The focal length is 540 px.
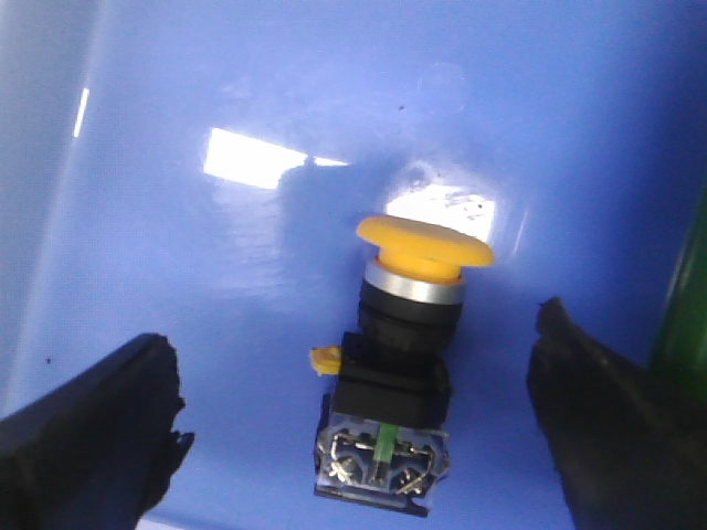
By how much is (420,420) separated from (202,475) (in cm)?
8.2

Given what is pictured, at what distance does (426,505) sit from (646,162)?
4.84 inches

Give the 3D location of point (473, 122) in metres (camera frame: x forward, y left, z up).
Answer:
(0.172, -0.038, 0.038)

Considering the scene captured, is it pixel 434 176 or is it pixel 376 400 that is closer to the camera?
pixel 376 400

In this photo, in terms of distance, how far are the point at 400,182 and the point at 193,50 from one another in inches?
3.05

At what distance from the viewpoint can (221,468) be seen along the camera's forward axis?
18.1 centimetres

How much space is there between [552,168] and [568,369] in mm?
94

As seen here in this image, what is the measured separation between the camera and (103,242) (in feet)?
0.577

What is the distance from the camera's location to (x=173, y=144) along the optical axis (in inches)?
6.84

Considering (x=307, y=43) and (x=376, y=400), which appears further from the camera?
(x=307, y=43)

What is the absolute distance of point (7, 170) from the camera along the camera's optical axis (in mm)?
157

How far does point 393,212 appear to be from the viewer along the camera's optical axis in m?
0.173

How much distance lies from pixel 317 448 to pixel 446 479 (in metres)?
0.053

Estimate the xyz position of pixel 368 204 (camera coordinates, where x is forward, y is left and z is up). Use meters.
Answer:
(0.173, -0.004, 0.011)

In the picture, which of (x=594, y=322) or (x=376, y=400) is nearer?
(x=376, y=400)

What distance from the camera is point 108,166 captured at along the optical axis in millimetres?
174

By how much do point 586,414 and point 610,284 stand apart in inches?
3.87

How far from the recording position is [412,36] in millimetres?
171

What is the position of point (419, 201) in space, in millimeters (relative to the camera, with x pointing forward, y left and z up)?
(173, -21, 12)

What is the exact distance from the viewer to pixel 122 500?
0.084m

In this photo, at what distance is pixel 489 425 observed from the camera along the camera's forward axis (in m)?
0.179
